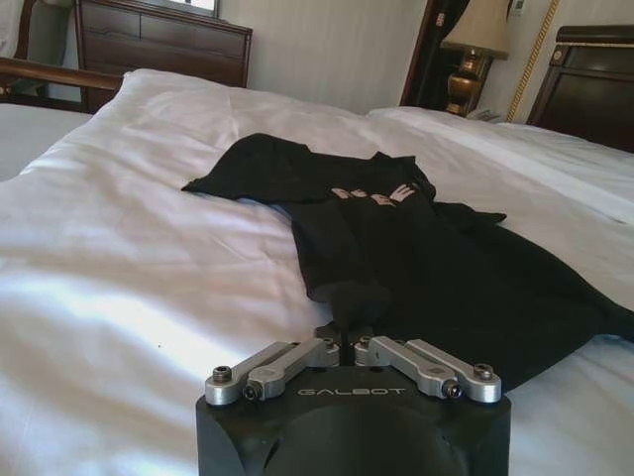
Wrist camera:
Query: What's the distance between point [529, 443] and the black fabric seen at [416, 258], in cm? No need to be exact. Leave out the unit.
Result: 21
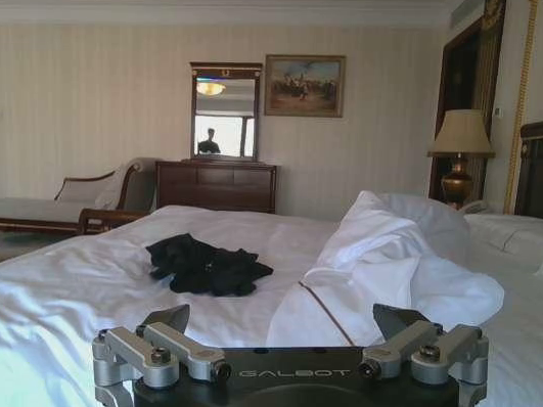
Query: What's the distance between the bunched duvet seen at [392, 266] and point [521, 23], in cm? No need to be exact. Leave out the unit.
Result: 279
